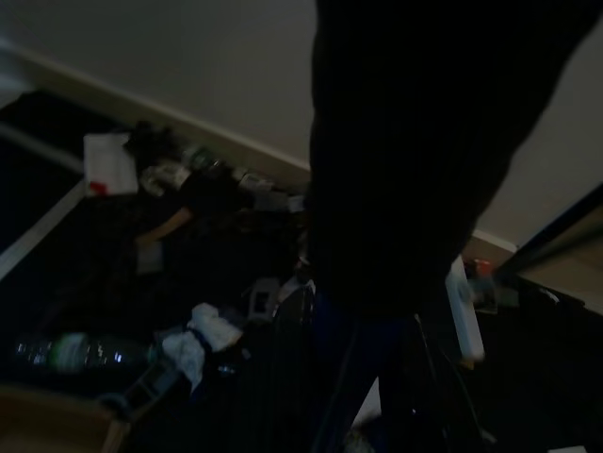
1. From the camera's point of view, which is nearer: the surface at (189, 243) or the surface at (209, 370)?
the surface at (209, 370)
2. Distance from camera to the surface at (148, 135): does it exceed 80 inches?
no
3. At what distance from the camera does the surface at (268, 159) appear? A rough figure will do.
35 inches
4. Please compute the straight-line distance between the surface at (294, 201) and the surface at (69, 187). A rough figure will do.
19 inches
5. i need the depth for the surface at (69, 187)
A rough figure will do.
31 inches
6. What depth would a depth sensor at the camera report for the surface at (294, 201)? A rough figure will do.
35 inches
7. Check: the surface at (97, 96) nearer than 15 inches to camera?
no
